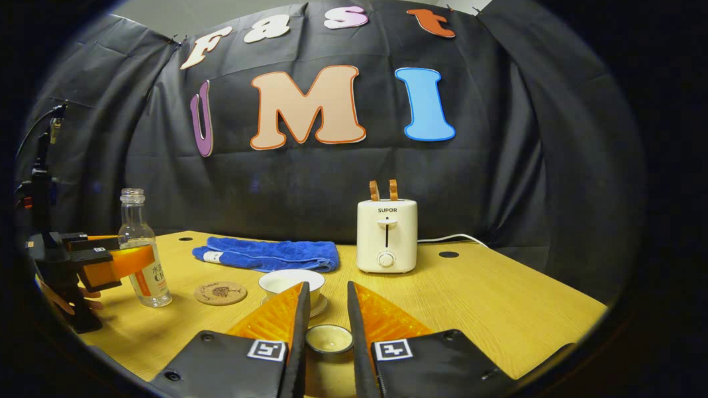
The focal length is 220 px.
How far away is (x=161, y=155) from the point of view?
0.66 m

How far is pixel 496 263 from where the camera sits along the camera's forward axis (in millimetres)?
405

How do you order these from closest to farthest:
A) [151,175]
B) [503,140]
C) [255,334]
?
[255,334]
[503,140]
[151,175]

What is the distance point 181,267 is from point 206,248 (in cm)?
11.8

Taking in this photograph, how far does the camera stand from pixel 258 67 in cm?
60.3

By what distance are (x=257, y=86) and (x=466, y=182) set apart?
31.75 inches

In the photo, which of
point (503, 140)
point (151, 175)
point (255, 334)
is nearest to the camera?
point (255, 334)

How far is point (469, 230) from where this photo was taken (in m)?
0.62

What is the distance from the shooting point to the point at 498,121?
0.56m

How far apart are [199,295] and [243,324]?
299 mm

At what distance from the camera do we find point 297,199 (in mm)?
667

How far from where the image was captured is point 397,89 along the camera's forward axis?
0.60m

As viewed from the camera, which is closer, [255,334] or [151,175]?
[255,334]

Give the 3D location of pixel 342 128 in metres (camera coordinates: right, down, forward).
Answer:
(-0.032, -0.250, 0.621)

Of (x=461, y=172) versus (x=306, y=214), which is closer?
(x=461, y=172)

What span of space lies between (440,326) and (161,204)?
1.14 metres

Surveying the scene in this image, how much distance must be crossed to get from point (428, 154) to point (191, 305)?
71.7 cm

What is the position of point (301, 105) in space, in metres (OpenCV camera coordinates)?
(-0.166, -0.346, 0.608)

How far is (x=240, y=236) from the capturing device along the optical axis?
0.71 m

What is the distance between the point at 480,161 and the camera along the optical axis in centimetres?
58.4

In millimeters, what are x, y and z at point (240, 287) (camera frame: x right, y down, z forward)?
(-204, 188, 315)

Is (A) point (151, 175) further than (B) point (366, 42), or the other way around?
(A) point (151, 175)

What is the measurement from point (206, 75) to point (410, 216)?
3.395ft
